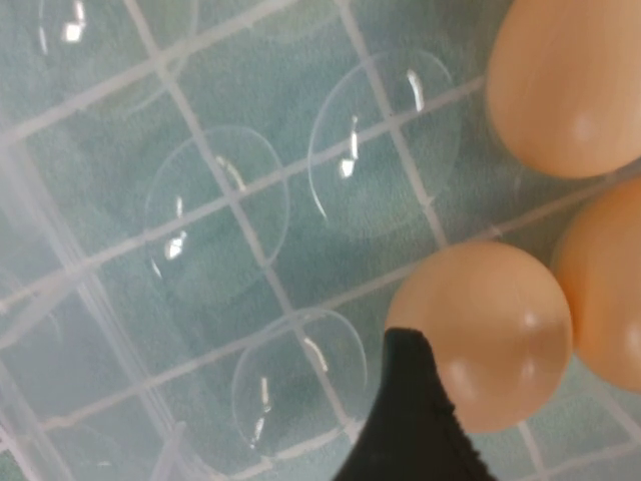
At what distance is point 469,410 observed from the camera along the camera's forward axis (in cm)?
14.1

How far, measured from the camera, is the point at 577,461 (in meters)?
0.191

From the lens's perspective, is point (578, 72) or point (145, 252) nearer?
point (578, 72)

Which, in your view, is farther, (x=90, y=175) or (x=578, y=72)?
(x=90, y=175)

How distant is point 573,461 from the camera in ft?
0.626

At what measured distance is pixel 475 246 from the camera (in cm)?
14.6

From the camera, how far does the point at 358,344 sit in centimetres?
18.1

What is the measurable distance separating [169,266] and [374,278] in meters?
0.059

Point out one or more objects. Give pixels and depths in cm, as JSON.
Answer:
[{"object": "egg", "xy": [486, 325], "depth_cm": 13.7}]

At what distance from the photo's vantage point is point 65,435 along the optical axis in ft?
0.634

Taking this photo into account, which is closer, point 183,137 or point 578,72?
point 578,72

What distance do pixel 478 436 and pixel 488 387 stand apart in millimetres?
60

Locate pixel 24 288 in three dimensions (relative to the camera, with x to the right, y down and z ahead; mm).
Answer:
(-88, 12, 182)

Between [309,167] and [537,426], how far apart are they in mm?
105

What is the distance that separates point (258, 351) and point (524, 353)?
0.259ft

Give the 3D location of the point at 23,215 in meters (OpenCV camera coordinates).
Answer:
(-0.086, -0.009, 0.177)

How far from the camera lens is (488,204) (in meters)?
0.170

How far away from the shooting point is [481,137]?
0.545 feet
